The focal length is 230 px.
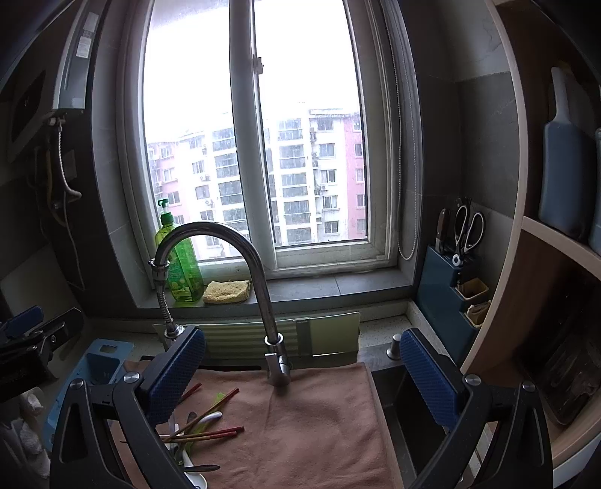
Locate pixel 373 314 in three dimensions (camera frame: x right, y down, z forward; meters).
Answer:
(0.190, 0.141, 0.584)

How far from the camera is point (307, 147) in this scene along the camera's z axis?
582 mm

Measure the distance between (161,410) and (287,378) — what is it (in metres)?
0.356

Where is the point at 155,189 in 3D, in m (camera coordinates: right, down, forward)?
(-0.436, -0.211, 0.566)

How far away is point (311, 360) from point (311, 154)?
0.528 meters

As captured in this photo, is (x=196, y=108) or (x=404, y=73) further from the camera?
(x=196, y=108)

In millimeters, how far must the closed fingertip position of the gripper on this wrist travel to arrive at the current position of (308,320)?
347

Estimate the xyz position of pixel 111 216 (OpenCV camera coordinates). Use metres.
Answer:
(-0.521, -0.121, 0.466)

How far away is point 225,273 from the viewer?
0.658 metres

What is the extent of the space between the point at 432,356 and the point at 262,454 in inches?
13.41

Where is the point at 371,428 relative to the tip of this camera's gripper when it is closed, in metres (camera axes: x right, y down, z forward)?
(0.111, 0.233, 0.163)

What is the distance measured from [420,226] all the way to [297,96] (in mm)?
466

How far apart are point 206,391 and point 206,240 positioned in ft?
1.398

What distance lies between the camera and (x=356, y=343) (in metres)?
0.498

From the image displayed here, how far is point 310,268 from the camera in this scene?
663mm

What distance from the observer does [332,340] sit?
490 mm

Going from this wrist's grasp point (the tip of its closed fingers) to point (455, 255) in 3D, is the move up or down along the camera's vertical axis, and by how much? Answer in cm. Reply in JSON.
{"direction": "up", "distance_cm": 4.7}

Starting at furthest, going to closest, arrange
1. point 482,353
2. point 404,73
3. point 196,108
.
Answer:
point 196,108, point 404,73, point 482,353

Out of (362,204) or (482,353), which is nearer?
(482,353)

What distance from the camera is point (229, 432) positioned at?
0.298 meters

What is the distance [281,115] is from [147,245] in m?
0.548

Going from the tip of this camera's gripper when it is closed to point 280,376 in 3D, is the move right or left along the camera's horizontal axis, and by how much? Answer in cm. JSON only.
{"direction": "left", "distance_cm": 3.9}

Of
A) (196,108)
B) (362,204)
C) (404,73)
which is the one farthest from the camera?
(362,204)

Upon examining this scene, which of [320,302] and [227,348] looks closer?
[227,348]

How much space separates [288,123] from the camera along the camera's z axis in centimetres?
54.6

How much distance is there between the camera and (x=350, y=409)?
333mm

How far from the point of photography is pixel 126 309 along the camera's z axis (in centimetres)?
55.8
